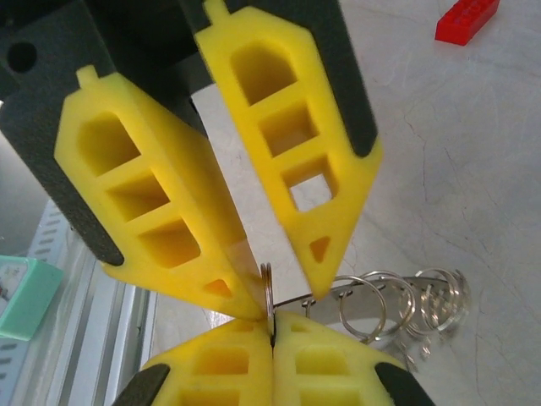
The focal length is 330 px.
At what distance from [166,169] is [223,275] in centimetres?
2.6

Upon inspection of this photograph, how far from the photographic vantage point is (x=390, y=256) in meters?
0.233

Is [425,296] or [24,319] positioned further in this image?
[24,319]

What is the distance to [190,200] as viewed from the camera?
0.221 ft

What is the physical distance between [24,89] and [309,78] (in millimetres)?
55

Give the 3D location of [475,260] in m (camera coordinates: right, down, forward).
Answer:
(0.138, 0.038, 0.218)

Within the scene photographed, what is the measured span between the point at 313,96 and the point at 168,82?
54 mm

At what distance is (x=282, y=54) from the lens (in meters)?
0.061

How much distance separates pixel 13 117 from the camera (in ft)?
0.208

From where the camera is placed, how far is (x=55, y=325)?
272 mm

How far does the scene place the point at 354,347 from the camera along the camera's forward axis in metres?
0.070

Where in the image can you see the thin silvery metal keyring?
[267, 292]

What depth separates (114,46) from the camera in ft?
0.218

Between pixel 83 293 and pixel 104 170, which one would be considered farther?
pixel 83 293

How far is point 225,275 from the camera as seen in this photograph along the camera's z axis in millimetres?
73

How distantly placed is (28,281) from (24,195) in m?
0.159

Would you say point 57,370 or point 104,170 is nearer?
point 104,170

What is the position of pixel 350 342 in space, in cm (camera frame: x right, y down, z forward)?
(1.8, 3.0, 7.1)
